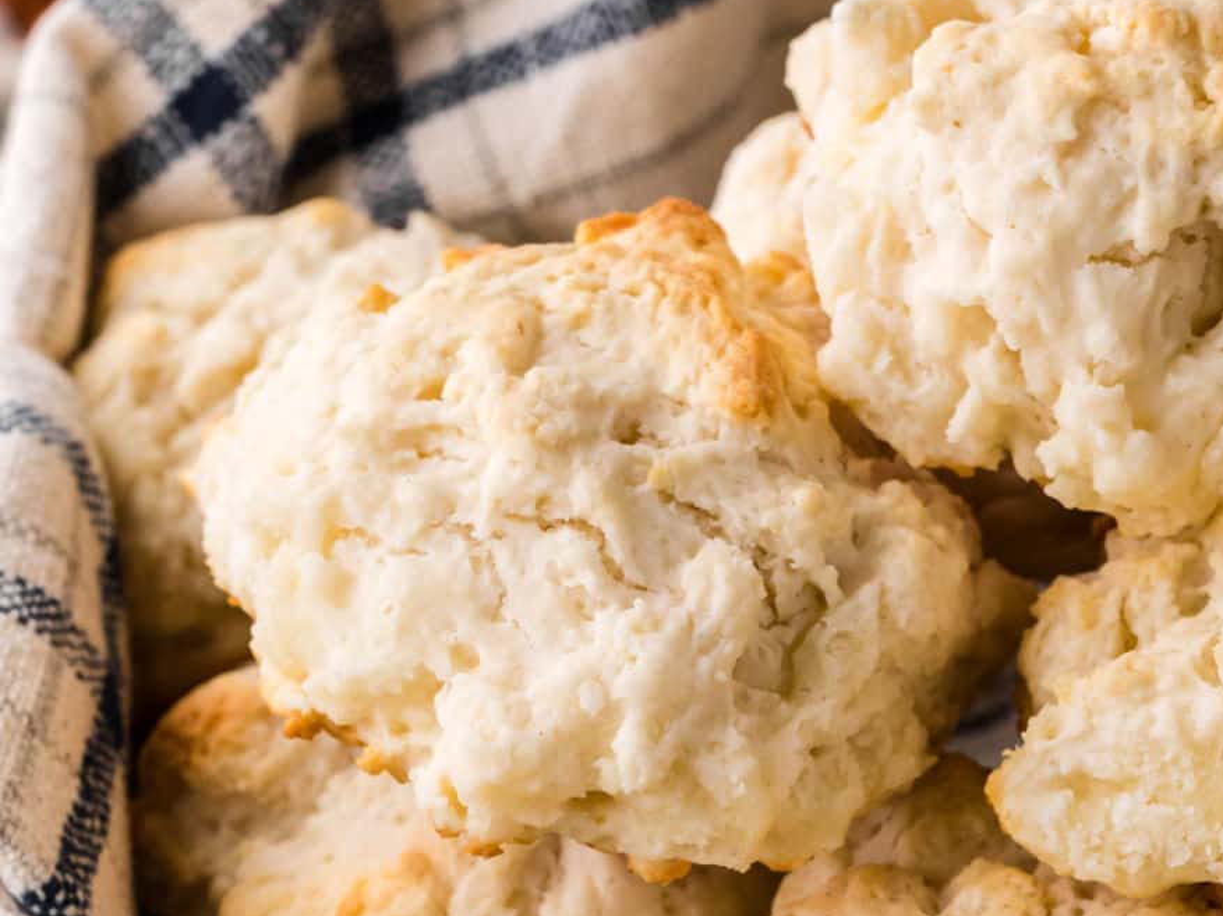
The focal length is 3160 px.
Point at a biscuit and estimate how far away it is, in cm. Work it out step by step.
Position in the image: (596, 554)
Edges: (228, 420), (971, 688)
Size in pixels = sqrt((971 - 228)^2 + (688 - 420)^2) = 790 px
True size ≈ 6.8 cm
Depth = focal length * true size / size in pixels = 3160 * 6.8 / 790 = 27.2 cm
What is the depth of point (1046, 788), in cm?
26.9
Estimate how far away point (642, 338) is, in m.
0.280
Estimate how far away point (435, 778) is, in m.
0.267
